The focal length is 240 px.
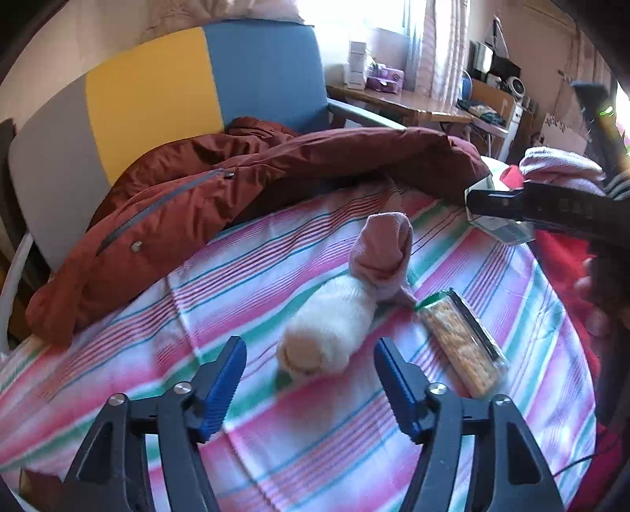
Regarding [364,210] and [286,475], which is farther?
[364,210]

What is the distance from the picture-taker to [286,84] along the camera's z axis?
0.579 meters

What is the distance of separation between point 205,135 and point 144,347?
31.0cm

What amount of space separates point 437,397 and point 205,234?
0.231 m

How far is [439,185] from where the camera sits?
11.22 inches

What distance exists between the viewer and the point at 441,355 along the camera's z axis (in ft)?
0.570

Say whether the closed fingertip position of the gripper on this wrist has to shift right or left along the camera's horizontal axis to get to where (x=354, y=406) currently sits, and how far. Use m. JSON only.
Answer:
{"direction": "right", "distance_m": 0.032}

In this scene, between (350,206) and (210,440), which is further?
(350,206)

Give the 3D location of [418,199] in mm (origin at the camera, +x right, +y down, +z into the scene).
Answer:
(152, -106, 303)

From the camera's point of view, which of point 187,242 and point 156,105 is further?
point 156,105

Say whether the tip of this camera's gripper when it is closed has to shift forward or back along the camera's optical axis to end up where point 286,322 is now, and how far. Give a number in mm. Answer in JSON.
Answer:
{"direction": "forward", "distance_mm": 59}

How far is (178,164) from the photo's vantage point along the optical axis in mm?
274

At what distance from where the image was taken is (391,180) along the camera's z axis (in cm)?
31.1

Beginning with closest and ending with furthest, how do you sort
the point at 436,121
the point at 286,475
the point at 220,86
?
the point at 286,475
the point at 220,86
the point at 436,121

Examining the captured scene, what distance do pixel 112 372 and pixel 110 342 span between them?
0.031 meters

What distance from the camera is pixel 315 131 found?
28.54 inches

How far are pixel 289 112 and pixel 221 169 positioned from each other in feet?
1.847

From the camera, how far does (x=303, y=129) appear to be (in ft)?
2.302

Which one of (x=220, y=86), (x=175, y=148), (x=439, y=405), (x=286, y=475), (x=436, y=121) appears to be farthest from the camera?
(x=436, y=121)

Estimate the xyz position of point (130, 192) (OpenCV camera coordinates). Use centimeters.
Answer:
(-22.2, -10.2, 22.7)

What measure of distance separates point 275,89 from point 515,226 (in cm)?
73.9

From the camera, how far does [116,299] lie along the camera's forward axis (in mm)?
176

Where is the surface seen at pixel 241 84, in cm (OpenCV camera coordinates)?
(-19.6, -55.3, 51.9)

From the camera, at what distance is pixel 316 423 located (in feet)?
0.469

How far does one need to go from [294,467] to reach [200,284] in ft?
0.571

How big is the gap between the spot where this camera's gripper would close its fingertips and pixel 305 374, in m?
0.033

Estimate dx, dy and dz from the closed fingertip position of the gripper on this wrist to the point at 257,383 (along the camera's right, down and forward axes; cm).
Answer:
(-3.7, 4.3, 2.8)
